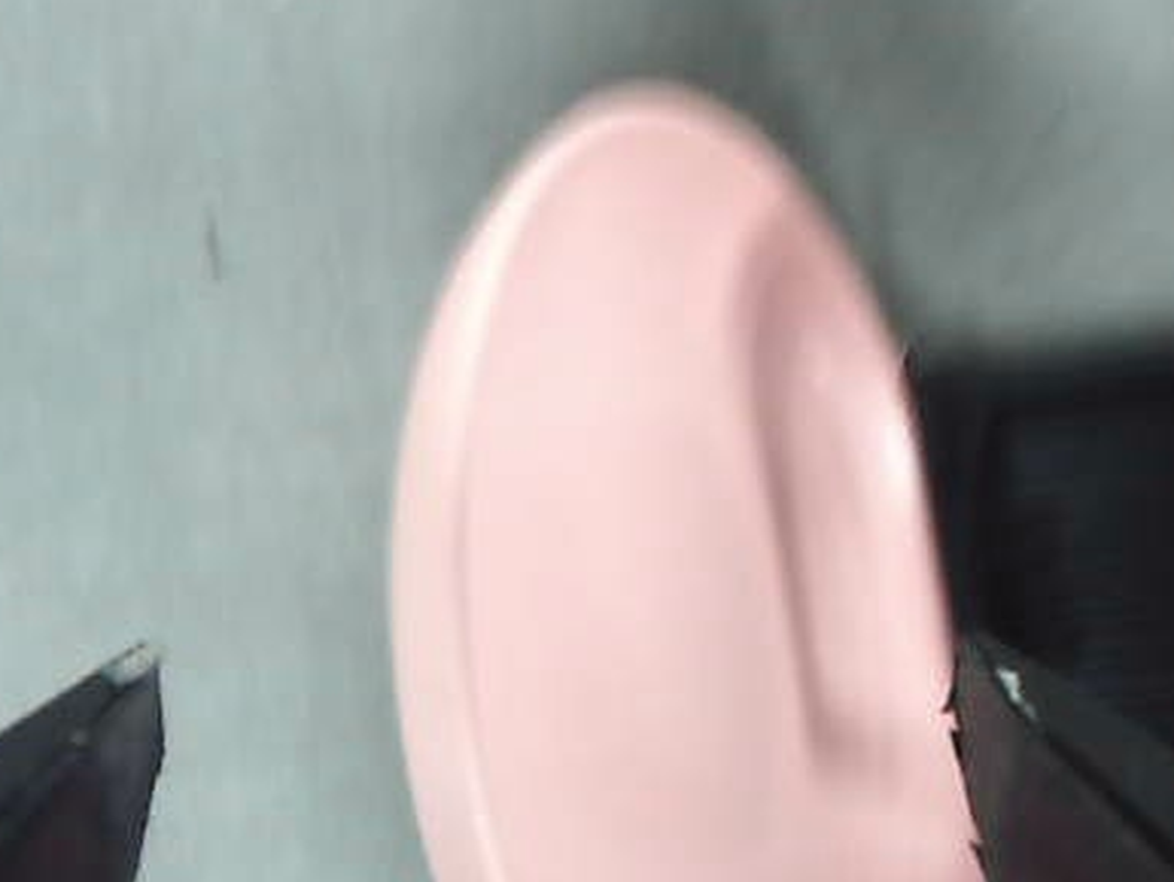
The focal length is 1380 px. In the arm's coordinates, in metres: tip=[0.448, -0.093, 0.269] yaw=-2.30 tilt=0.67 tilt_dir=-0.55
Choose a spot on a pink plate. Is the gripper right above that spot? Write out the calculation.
Pink plate: pixel (676, 597)
Going straight down, the gripper lands at: (676, 730)
Offset right in the picture: about 0.001 m
Offset up in the picture: about 0.024 m
Picture right, in the arm's axes = (cos(yaw), sin(yaw)) = (cos(-2.30), sin(-2.30)) = (-0.666, -0.746)
Picture up, in the arm's axes = (-sin(yaw), cos(yaw)) = (0.746, -0.666)
Move = offset right * picture right + offset up * picture up = 0.001 * (-0.666, -0.746) + 0.024 * (0.746, -0.666) = (0.017, -0.017) m
Goal = tip + move = (0.448, -0.093) + (0.017, -0.017) = (0.465, -0.110) m
Distance to move = sqrt(0.017^2 + (-0.017)^2) = 0.024 m
Lined up (within 0.02 m)? 0.024 >= 0.02, so no
